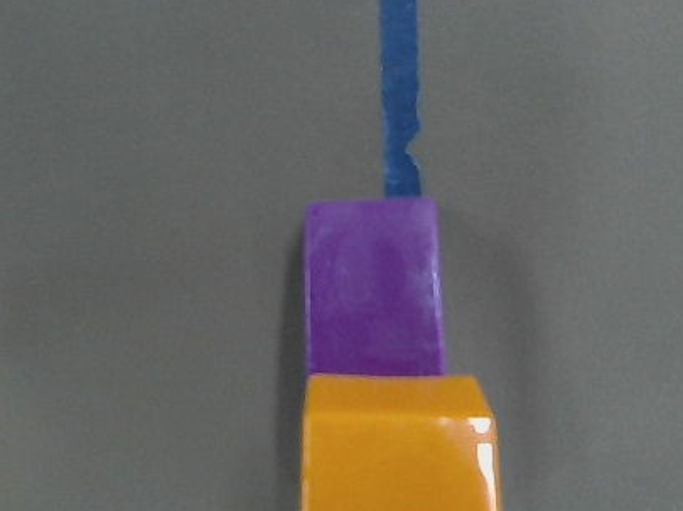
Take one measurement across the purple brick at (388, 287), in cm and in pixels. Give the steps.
Actual size ≈ 3.1 cm
Endpoints: (306, 287), (439, 287)
Size in the image = 439 - 306 = 133 px
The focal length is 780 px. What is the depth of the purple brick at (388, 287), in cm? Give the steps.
Depth = focal length · actual size / size in the image = 780 · 3.1 / 133 = 18.2 cm
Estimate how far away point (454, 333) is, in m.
0.205
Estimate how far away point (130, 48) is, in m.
0.209
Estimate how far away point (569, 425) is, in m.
0.204
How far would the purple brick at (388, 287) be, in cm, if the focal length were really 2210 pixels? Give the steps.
Depth = focal length · actual size / size in the image = 2210 · 3.1 / 133 = 51.5 cm
